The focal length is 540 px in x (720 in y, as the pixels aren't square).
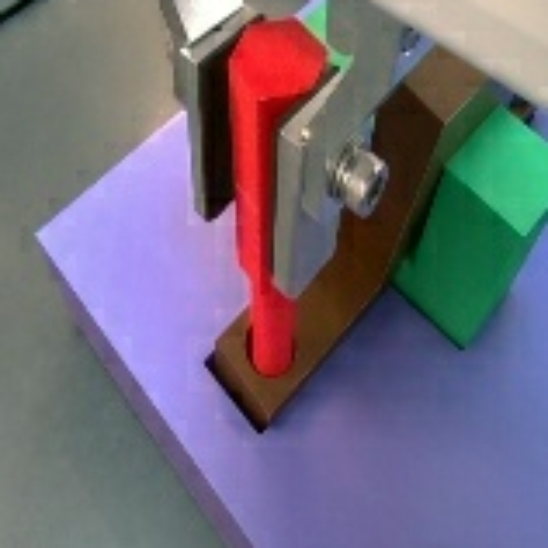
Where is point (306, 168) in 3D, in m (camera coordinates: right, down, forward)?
(0.007, -0.017, 0.118)

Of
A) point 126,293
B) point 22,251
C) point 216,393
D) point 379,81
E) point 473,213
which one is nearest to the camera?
point 379,81

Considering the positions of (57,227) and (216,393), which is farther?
(57,227)

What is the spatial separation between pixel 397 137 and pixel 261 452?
94mm

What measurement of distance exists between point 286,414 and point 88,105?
0.26 metres

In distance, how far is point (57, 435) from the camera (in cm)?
26.0

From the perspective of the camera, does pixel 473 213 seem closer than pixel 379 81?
No

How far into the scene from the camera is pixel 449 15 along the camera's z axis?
7.5 centimetres

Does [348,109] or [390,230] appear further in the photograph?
[390,230]

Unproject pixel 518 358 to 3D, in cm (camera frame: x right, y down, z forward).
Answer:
(9.4, 2.5, 21.3)

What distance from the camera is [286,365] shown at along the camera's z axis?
0.646 feet

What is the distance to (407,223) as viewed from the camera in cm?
19.1

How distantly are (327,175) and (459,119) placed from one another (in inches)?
2.70

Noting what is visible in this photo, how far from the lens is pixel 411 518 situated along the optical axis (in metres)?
0.18

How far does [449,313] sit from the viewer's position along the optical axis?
0.21 metres

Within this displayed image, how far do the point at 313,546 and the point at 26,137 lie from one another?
29.6 cm

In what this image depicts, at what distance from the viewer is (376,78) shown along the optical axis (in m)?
0.12

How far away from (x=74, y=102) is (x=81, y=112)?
1.0 centimetres

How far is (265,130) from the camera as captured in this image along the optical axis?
12.5 centimetres

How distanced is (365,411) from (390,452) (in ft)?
0.05

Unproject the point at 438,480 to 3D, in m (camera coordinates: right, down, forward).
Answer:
(0.058, 0.055, 0.190)

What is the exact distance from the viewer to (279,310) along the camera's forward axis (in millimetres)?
173

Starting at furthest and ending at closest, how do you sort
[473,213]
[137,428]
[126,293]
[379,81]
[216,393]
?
1. [137,428]
2. [126,293]
3. [216,393]
4. [473,213]
5. [379,81]
